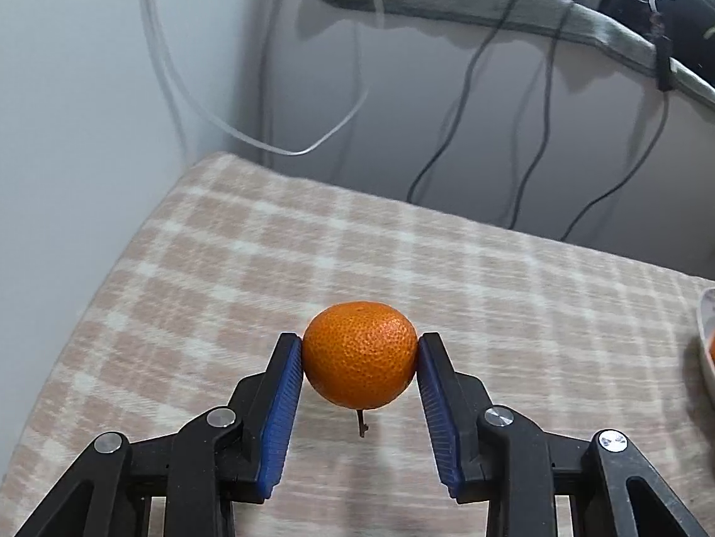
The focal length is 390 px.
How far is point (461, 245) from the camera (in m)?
0.273
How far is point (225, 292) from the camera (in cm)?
20.6
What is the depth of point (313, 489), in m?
0.138
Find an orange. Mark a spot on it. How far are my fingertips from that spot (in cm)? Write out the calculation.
Where the fingertips would meet: at (359, 345), depth ≈ 13.1 cm
Orange: at (359, 350), depth ≈ 10.8 cm
Forward = object depth − fingertip depth = 10.8 − 13.1 = -2.3 cm
Right of the fingertips ≈ 0.0 cm
Down from the fingertips ≈ -0.5 cm
Distance = √(forward² + right² + down²) = √((-2.3)² + 0.0² + (-0.5)²) = 2.4 cm
